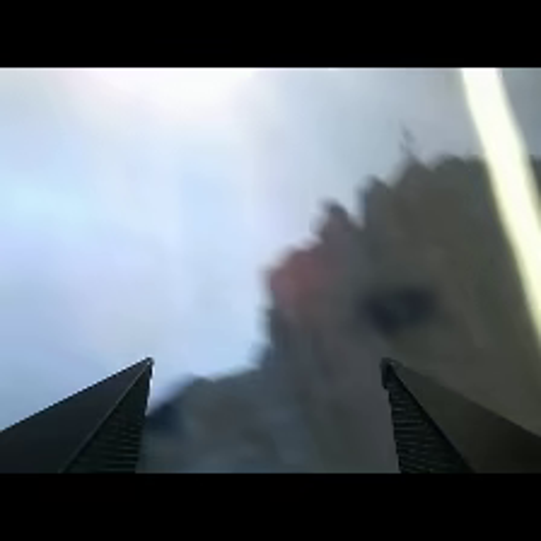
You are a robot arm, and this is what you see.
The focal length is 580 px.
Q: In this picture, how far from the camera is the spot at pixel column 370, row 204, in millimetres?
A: 501 millimetres
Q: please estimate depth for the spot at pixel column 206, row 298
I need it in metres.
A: 0.461 metres
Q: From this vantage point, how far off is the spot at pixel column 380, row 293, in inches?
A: 19.2 inches
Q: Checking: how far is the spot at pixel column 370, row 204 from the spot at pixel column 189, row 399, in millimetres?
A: 225 millimetres
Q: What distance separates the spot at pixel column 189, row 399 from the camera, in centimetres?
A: 44.3 centimetres
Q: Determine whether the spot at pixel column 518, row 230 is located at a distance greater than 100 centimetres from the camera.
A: no
